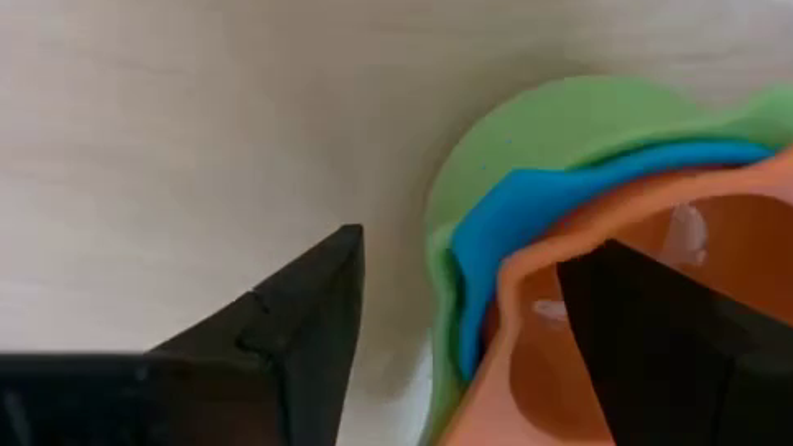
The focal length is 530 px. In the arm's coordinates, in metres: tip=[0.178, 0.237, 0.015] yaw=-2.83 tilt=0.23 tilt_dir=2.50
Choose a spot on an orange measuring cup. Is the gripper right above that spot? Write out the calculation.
Orange measuring cup: at (752, 259)
Spot straight below the gripper: (461, 244)
Gap right in the picture ≈ 0.055 m
Gap up in the picture ≈ 0.001 m
Picture right, in the arm's axes = (cos(yaw), sin(yaw)) = (cos(-2.83), sin(-2.83)) = (-0.952, -0.307)
Picture up, in the arm's axes = (-sin(yaw), cos(yaw)) = (0.307, -0.952)
Move = gap right × picture right + gap up × picture up = 0.055 × (-0.952, -0.307) + 0.001 × (0.307, -0.952) = (-0.052, -0.018) m
Target = tip + move = (0.178, 0.237) + (-0.052, -0.018) = (0.126, 0.219) m
Distance to move = √((-0.052)² + (-0.018)²) = 0.055 m
Lined up (within 0.02 m)? 0.055 ≥ 0.02, so no
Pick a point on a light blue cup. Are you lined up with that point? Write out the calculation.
Light blue cup: at (535, 196)
Spot straight below the gripper: (461, 244)
Gap right in the picture ≈ 0.004 m
Gap up in the picture ≈ 0.027 m
Picture right, in the arm's axes = (cos(yaw), sin(yaw)) = (cos(-2.83), sin(-2.83)) = (-0.952, -0.307)
Picture up, in the arm's axes = (-sin(yaw), cos(yaw)) = (0.307, -0.952)
Move = gap right × picture right + gap up × picture up = 0.004 × (-0.952, -0.307) + 0.027 × (0.307, -0.952) = (0.004, -0.027) m
Target = tip + move = (0.178, 0.237) + (0.004, -0.027) = (0.182, 0.210) m
Distance to move = √(0.004² + (-0.027)²) = 0.027 m
Lined up (within 0.02 m)? 0.027 ≥ 0.02, so no
